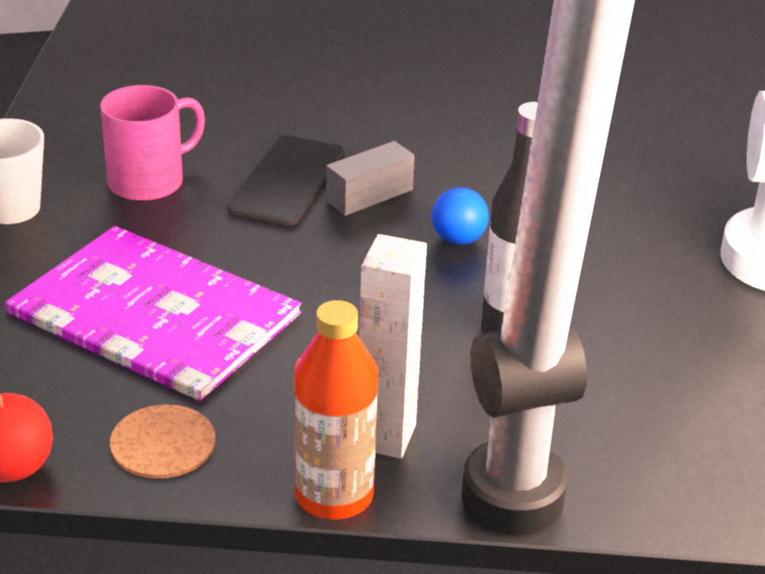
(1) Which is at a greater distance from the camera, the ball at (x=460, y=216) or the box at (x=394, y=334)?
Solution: It's the ball.
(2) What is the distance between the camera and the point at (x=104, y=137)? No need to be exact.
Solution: The depth is 1.5m.
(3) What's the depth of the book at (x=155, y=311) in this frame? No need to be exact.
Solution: 1.4m, roughly.
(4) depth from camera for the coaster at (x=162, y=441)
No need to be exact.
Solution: I'd estimate 1.2m.
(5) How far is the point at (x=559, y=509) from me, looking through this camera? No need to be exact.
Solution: Maybe 1.2m.
